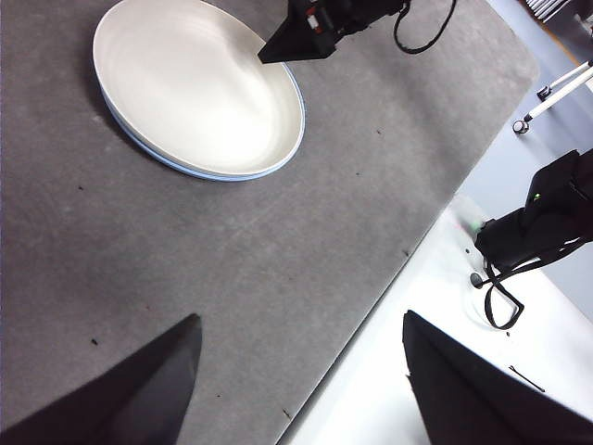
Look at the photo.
distance camera the point at x=182, y=286
Measure in millimetres. Don't use digits.
Three hundred forty-seven millimetres

How far away from the viewer does the point at x=317, y=133 sit in millimetres? Don't use digits.
Four hundred eighty-five millimetres

Let me know the depth of the point at x=243, y=332. Measure in millimetres. Don't use digits.
Three hundred fifty-six millimetres

For the point at x=53, y=260 and the point at x=346, y=283, which is farther from the camera?
The point at x=346, y=283

Looking at this photo, is the point at x=438, y=48 farther from the camera than the point at x=169, y=363? (Y/N)
Y

Q: distance between the point at x=169, y=363 and the point at x=317, y=133 in millimetres? Don't use digits.
Four hundred fourteen millimetres

